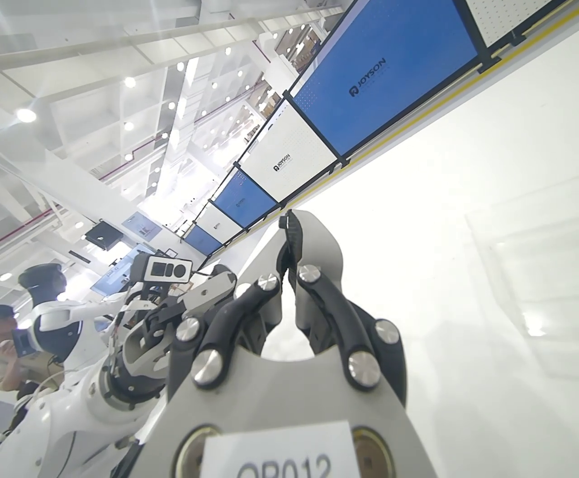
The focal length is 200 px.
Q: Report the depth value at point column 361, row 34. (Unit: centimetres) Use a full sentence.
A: Along the camera's viewing axis, point column 361, row 34 is 138.0cm out.
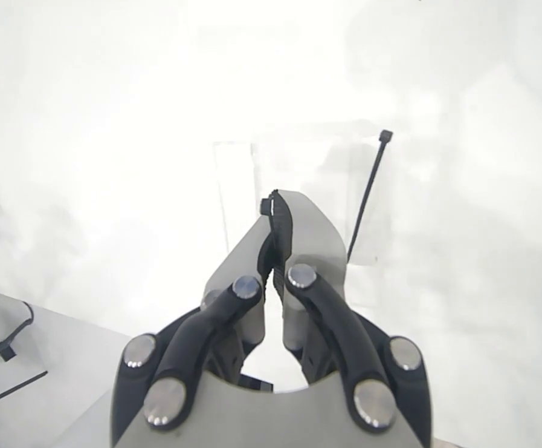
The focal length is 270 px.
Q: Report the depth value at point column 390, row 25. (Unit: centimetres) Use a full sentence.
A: Along the camera's viewing axis, point column 390, row 25 is 13.2cm out.
